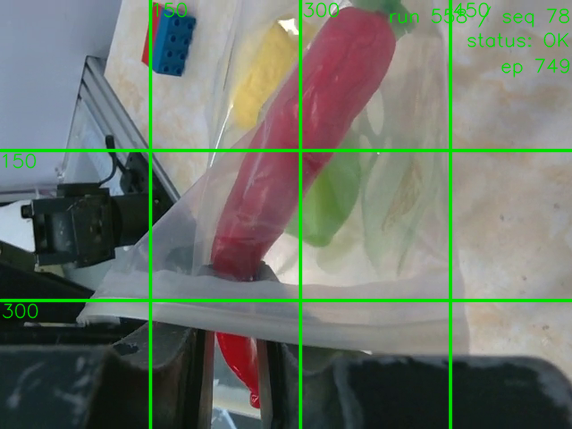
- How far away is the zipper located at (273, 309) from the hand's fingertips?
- 5 centimetres
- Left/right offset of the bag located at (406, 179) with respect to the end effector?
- Right by 11 centimetres
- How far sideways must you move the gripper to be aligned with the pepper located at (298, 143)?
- Right by 2 centimetres
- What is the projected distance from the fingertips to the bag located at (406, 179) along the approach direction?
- 10 centimetres
